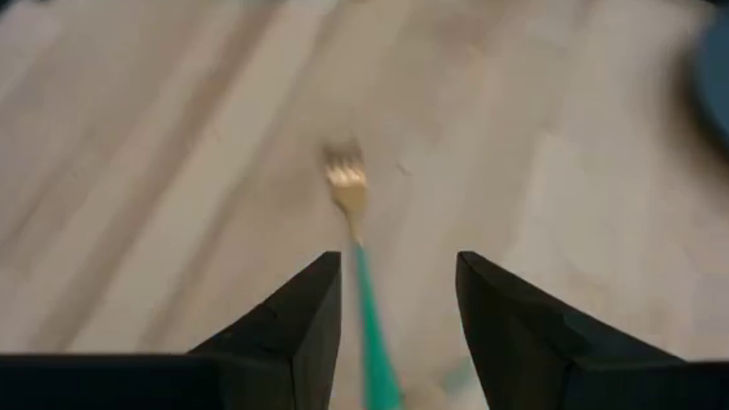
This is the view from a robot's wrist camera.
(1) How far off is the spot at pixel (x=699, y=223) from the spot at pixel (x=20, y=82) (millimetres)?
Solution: The estimated distance from the spot at pixel (x=699, y=223) to the spot at pixel (x=20, y=82) is 521 mm.
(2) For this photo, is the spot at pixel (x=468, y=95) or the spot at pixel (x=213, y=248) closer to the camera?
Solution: Measured from the camera, the closer of the spot at pixel (x=468, y=95) and the spot at pixel (x=213, y=248) is the spot at pixel (x=213, y=248).
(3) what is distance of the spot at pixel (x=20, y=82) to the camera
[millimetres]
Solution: In camera coordinates, the spot at pixel (x=20, y=82) has a depth of 295 mm.
